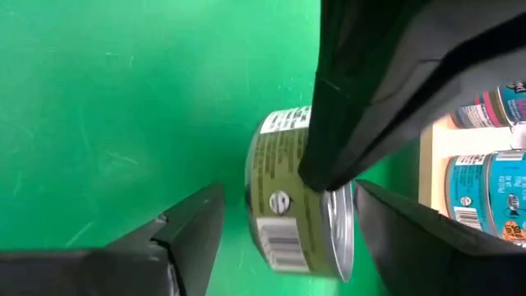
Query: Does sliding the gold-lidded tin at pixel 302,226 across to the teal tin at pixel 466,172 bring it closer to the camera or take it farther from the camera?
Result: farther
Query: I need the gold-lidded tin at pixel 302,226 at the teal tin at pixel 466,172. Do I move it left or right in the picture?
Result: right
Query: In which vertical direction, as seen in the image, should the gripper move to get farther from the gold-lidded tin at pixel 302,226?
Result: up
